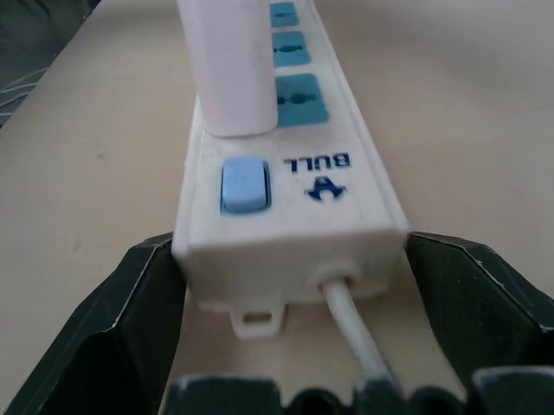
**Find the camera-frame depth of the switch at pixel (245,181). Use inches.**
Maybe 3.4 in.

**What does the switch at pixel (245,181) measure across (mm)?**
Around 12 mm, I'd say.

